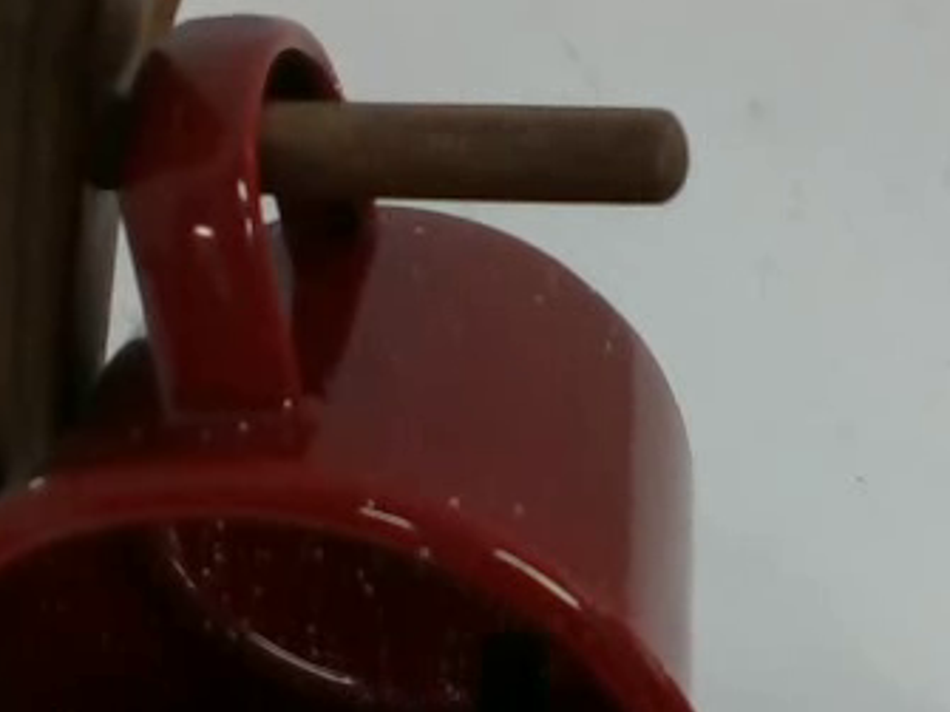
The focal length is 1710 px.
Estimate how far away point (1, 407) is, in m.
0.204
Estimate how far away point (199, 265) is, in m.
0.170
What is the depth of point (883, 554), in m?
0.509
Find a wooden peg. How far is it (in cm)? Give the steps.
Location: (480, 154)
Edges: (261, 149), (687, 156)
Size in the image = √((687 − 261)² + (156 − 149)²) = 426 px
True size ≈ 4.3 cm
Distance from the camera = focal length × true size / size in the image = 1710 × 4.3 / 426 = 17.3 cm
